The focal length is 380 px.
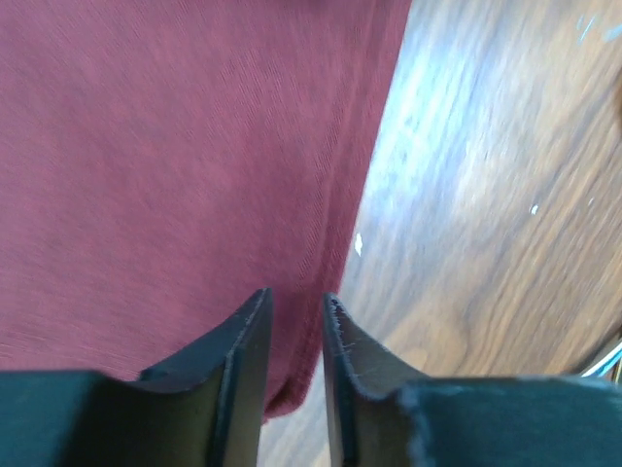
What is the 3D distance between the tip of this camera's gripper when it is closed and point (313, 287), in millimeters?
27

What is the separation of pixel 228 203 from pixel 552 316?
6.85 inches

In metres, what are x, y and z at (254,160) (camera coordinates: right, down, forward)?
(-0.027, -0.033, 0.161)

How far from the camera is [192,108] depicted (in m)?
0.154

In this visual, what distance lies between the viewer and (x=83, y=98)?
0.488 feet

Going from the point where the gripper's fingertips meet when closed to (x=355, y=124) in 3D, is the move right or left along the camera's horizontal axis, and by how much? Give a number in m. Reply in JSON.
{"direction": "right", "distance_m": 0.025}

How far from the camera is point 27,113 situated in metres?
0.148

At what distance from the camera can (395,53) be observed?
0.524ft

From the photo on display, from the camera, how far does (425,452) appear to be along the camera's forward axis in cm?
3.1

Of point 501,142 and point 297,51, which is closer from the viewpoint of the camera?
point 297,51

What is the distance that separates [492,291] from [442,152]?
0.245 feet

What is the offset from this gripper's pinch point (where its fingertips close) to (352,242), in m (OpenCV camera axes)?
(0.024, -0.022, 0.028)

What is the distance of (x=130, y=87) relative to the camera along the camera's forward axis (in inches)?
5.90

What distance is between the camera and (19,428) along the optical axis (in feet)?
0.099

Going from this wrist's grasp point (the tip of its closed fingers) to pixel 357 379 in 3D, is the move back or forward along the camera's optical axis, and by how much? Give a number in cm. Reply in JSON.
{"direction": "back", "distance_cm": 8.1}

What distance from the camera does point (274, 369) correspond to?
7.09 inches

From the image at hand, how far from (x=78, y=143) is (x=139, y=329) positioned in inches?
3.28

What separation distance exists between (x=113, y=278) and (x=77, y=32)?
99mm

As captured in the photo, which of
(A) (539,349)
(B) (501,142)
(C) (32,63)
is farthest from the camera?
(A) (539,349)

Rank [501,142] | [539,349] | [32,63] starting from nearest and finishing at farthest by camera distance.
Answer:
[32,63] < [501,142] < [539,349]

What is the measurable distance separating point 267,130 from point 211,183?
0.033 m

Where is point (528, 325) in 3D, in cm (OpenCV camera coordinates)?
(11.0, 4.6, 19.6)

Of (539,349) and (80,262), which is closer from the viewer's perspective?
(80,262)

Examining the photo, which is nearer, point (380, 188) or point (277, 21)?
point (277, 21)

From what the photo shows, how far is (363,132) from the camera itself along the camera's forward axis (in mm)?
165

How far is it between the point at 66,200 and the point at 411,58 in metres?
0.158

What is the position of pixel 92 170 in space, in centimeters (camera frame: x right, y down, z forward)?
(-9.2, -2.7, 15.5)
